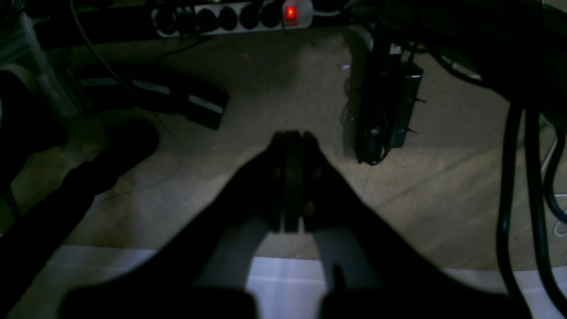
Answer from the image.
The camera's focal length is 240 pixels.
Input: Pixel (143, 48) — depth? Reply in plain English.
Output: Maybe 60.5 cm.
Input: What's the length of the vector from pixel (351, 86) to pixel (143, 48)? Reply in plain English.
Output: About 53.9 cm.
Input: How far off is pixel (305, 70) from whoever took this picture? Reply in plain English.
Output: 61.0 cm.
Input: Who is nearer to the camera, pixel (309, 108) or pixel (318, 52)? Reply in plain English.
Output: Pixel (318, 52) is the nearer one.
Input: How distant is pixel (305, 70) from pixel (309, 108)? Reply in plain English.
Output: They're about 10.4 cm apart.
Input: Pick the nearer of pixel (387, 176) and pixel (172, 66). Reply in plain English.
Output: That's pixel (172, 66).
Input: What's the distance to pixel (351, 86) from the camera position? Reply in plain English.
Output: 62.6 cm or so.
